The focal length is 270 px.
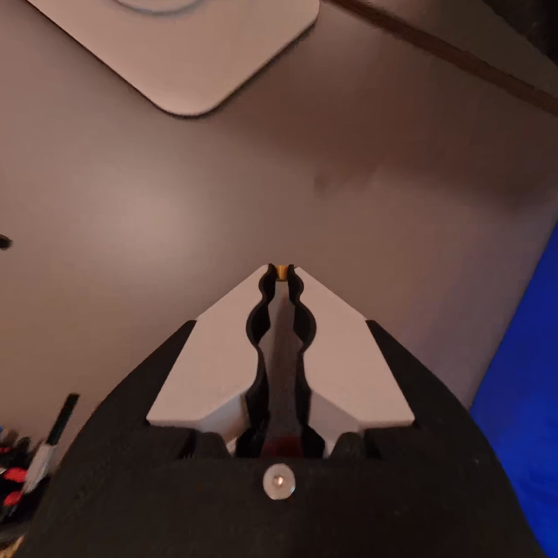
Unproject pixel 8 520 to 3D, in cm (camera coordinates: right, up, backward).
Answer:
(-11.8, -10.6, -11.4)

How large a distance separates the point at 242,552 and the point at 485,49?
1.184 feet

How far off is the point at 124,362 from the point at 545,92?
1.253 ft

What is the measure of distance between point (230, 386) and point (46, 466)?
0.129 metres

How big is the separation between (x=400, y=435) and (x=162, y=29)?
29.4 cm

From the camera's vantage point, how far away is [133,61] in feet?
0.675

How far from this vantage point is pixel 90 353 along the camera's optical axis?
15.6 cm

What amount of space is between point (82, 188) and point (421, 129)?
24.6 centimetres

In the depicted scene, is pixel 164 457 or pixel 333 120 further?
pixel 333 120

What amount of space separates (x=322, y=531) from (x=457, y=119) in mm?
278

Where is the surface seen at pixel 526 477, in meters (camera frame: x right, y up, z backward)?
(0.102, -0.082, -0.105)

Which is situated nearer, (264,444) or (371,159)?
(264,444)

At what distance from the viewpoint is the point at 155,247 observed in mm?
175

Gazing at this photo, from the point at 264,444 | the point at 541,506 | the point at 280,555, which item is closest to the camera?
the point at 280,555

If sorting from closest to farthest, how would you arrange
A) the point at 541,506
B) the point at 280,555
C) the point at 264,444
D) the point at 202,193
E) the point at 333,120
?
the point at 280,555 < the point at 541,506 < the point at 264,444 < the point at 202,193 < the point at 333,120

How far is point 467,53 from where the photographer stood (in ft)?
0.784

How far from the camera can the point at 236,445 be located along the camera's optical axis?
0.146 meters

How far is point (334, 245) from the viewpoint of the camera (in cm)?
18.5

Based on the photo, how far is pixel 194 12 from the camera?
8.72 inches

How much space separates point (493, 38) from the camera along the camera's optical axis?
0.245 m

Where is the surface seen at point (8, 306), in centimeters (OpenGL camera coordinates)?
(-15.7, -1.7, -15.9)

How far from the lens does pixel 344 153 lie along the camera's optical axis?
0.204m
